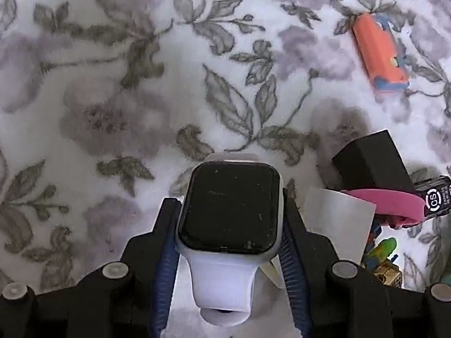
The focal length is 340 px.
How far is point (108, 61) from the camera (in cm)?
22.2
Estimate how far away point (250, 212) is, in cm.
10.3
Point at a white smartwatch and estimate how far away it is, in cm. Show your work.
Pixel: (227, 230)
Opposite edges: (177, 226), (277, 251)
Apparent size = sqrt((277 - 177)**2 + (251 - 226)**2) = 103 px
Physical size ~ 3.1 cm
Distance from the camera = focal length * physical size / apparent size = 340 * 3.1 / 103 = 10.2 cm
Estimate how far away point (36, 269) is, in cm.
16.6
